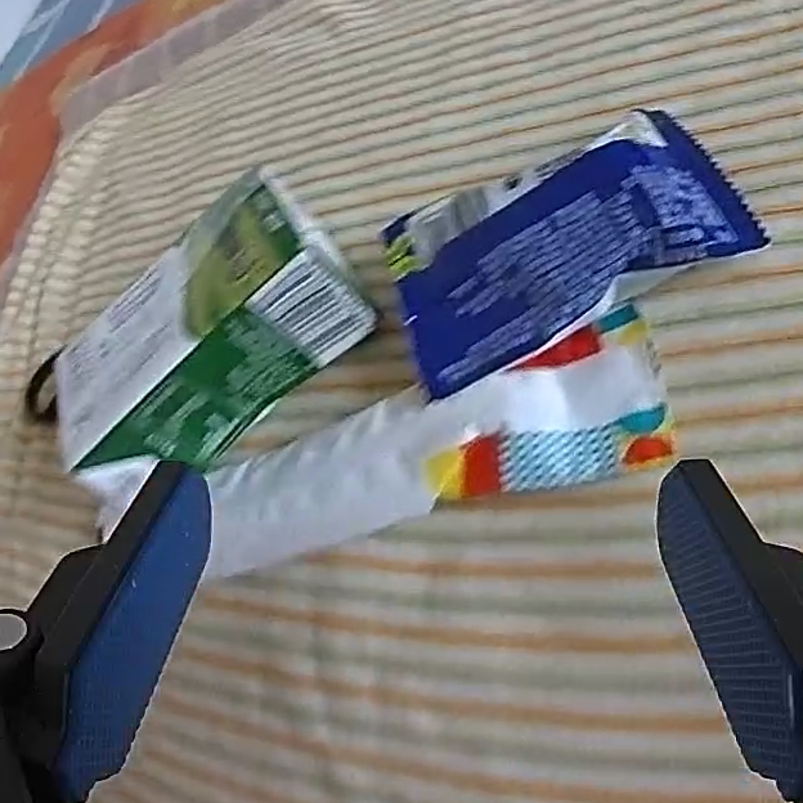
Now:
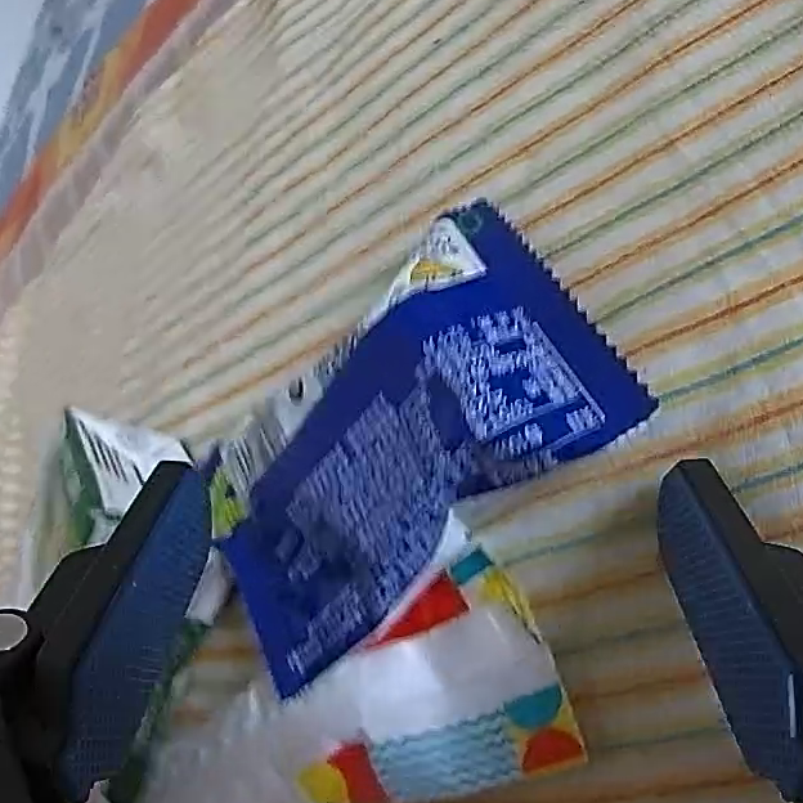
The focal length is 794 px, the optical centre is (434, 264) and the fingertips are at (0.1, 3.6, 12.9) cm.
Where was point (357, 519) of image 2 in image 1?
[551, 266]
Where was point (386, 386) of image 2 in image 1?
[596, 188]
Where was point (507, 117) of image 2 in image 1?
[685, 69]
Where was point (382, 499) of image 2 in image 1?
[578, 254]
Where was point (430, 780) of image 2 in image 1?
[544, 468]
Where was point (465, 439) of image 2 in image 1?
[654, 224]
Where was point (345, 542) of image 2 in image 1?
[533, 283]
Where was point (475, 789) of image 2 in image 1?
[579, 479]
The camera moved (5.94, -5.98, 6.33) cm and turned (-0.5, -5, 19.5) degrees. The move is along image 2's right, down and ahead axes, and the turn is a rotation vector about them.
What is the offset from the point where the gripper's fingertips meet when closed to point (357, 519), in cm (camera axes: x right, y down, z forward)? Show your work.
In image 1: (551, 266)
Lens distortion: small
With the camera's turn undone = (551, 266) rotated by (0.5, 5, -19.5) degrees = (614, 208)
Parallax in y = 208 − 519 = -311 px
Pixels from centre = 208 − 264 = -56 px
Depth = (focal length × move down − pixels from centre × move ahead) / parallax = (794 × (-5.98) − (-56) × 6.33) / (-311) = (-4748.12 − (-354.48)) / (-311) = -4393.64 / (-311) = 14.1 cm
Right of the camera ≈ -1.4 cm
Down from the camera ≈ 4.7 cm
Offset = (right, down, depth) − fingertips = (-1.4, 4.7, 14.1) − (0.1, 3.6, 12.9) = (-1.5, 1.1, 1.2) cm
Between the fingers? maybe
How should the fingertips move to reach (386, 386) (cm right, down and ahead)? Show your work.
In image 1: (596, 188)
Lens distortion: small
With the camera's turn undone = (596, 188) rotated by (0.5, 5, -19.5) degrees = (632, 117)
Parallax in y = 117 − 386 = -269 px
Pixels from centre = 117 − 264 = -147 px
Depth = (focal length × move down − pixels from centre × move ahead) / parallax = (794 × (-5.98) − (-147) × 6.33) / (-269) = (-4748.12 − (-930.51)) / (-269) = -3817.61 / (-269) = 14.2 cm
Right of the camera = (x − centre x) × depth / focal length = (386 − 434) × 14.2 / 794 = -0.9 cm
Down from the camera = (y − centre y) × depth / focal length = (386 − 264) × 14.2 / 794 = 2.2 cm
Offset = (right, down, depth) − fingertips = (-0.9, 2.2, 14.2) − (0.1, 3.6, 12.9) = (-1.0, -1.4, 1.3) cm
Between the fingers? no
